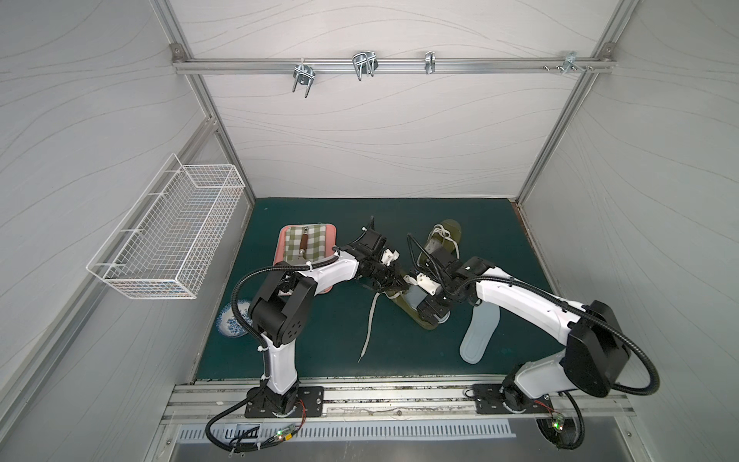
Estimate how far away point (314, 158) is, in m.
1.090
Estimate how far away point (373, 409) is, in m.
0.745
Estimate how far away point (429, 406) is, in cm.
74.6
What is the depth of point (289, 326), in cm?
49.1
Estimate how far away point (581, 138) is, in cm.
92.6
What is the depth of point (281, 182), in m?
1.176
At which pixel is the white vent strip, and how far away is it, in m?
(420, 431), 0.713 m
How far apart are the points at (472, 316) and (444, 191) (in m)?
0.554
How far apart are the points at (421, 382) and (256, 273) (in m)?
0.571
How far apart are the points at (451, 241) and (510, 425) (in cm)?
55.9
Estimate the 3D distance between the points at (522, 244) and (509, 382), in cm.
58.2
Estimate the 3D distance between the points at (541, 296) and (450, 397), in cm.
44.4
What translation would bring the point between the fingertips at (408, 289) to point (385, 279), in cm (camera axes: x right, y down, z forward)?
-7.2, -4.4, -6.8
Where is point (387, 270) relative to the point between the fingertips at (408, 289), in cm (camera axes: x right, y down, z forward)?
-6.6, -6.7, -6.0
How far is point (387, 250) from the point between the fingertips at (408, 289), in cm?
13.9
